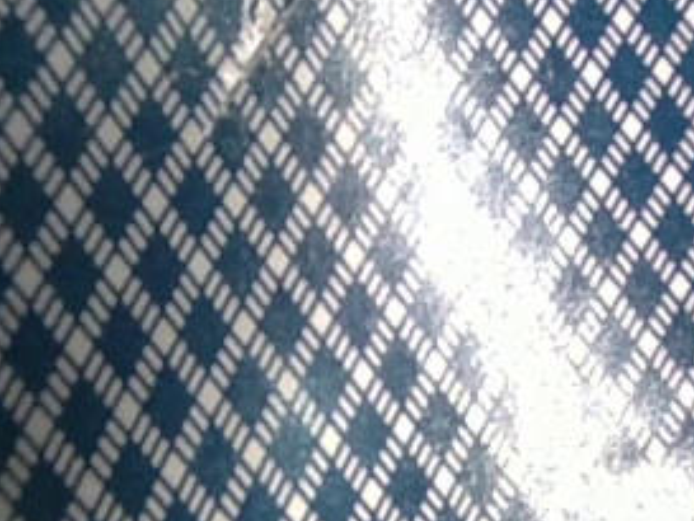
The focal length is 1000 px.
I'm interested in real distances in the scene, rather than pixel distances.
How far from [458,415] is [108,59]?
0.082ft

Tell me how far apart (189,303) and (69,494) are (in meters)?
0.01

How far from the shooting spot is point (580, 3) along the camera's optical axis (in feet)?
0.18

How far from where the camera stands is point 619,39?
0.178ft

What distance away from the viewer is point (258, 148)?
0.164 feet

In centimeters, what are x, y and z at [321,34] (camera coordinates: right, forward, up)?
(-0.1, 5.1, 1.2)

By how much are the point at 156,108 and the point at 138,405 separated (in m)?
0.01

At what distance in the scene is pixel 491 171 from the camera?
0.174 ft

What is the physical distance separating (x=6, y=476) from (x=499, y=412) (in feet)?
0.08

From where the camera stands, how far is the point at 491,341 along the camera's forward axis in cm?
5.3

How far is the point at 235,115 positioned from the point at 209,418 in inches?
0.58

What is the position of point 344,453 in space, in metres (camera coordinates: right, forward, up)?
(0.000, 0.051, -0.010)

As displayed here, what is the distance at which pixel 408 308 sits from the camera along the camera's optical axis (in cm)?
5.2

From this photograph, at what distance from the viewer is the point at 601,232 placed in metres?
0.05

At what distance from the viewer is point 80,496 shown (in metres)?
0.05

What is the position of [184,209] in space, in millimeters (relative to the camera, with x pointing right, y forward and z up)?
(-8, 49, 2)

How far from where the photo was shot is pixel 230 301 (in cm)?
4.9
